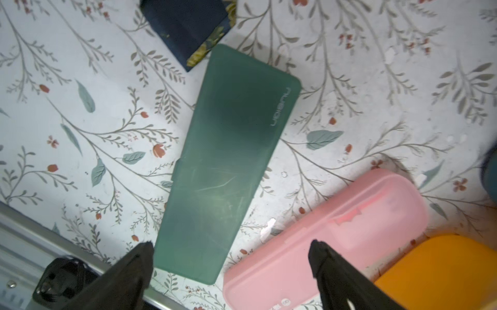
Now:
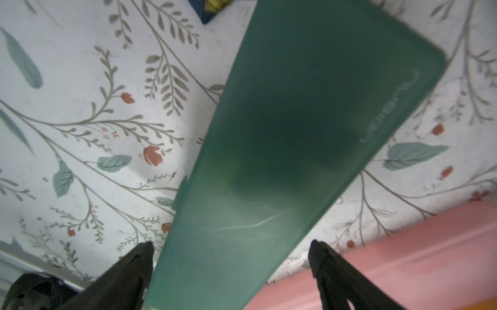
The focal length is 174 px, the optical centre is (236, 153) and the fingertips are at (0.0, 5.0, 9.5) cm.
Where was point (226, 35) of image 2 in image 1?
[199, 77]
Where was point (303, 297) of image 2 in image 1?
[271, 254]
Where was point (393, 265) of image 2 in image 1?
[327, 218]
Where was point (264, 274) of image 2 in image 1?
[234, 226]
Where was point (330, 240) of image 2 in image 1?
[286, 208]
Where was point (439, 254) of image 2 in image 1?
[353, 205]
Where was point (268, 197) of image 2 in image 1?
[228, 164]
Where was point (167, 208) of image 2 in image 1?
[168, 189]
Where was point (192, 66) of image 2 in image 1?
[182, 94]
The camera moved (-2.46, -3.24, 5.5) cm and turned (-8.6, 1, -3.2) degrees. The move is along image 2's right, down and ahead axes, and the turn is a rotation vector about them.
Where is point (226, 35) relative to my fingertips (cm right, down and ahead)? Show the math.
Same point in image 1: (199, 77)
Lens distortion: small
Without the rotation = (199, 77) rotated by (8.6, -1, 3.2) degrees = (198, 41)
Disparity in x = 198 − 226 = -28 px
Pixels from centre = 198 − 236 = -38 px
Depth = (focal length × move right − pixels from centre × move ahead) / disparity = (174 × (-2.46) − (-38) × 5.5) / (-28) = (-428.04 − (-209)) / (-28) = -219.04 / (-28) = 7.8 cm
Right of the camera ≈ -0.4 cm
Down from the camera ≈ -5.0 cm
Offset = (right, down, depth) − fingertips = (-0.4, -5.0, 7.8) − (0.0, 5.0, 9.5) = (-0.4, -10.0, -1.7) cm
Between the fingers? no
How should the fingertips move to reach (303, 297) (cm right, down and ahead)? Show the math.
Same point in image 1: (271, 254)
Lens distortion: small
Without the rotation = (271, 254) rotated by (8.6, -1, 3.2) degrees = (261, 223)
Disparity in y = 223 − 297 = -74 px
Pixels from centre = 223 − 153 = 70 px
Depth = (focal length × move down − pixels from centre × move ahead) / disparity = (174 × (-3.24) − 70 × 5.5) / (-74) = (-563.76 − 385) / (-74) = -948.76 / (-74) = 12.8 cm
Right of the camera ≈ 5.0 cm
Down from the camera ≈ 10.0 cm
Offset = (right, down, depth) − fingertips = (5.0, 10.0, 12.8) − (0.0, 5.0, 9.5) = (5.0, 5.0, 3.3) cm
Between the fingers? no
